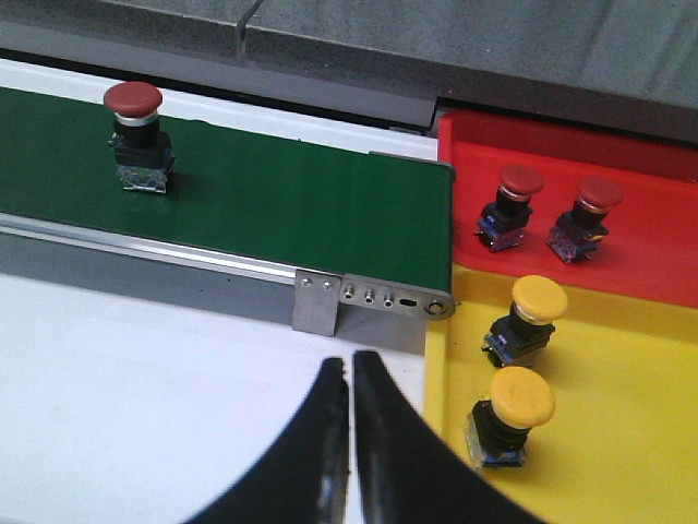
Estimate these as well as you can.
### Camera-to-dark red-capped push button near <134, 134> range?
374 millimetres

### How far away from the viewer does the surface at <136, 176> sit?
398 millimetres

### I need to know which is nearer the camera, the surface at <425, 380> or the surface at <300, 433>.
the surface at <300, 433>

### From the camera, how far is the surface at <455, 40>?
609 millimetres

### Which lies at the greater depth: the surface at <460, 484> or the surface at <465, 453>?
the surface at <465, 453>

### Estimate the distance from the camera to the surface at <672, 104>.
555 millimetres

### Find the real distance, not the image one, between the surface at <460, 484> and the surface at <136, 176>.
380 millimetres

